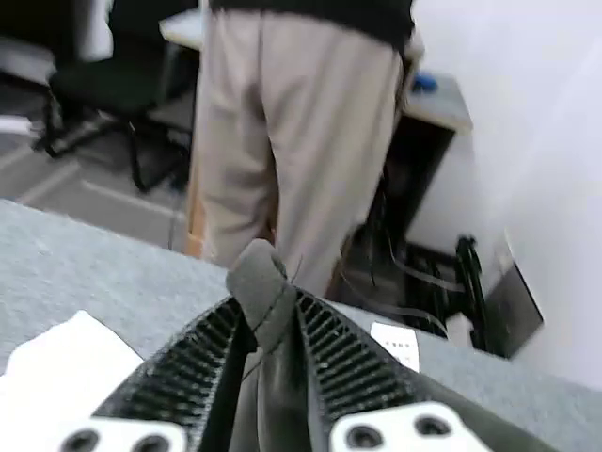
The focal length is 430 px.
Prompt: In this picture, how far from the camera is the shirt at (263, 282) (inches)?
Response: 5in

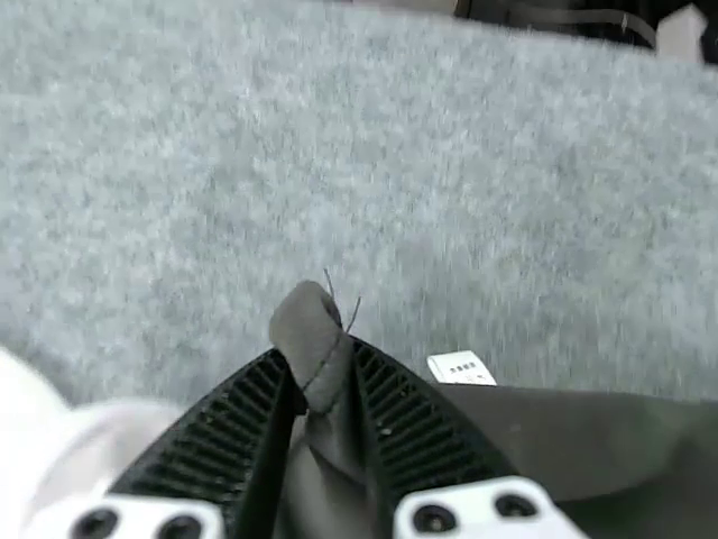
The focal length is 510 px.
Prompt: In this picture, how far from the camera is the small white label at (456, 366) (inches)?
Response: 8in

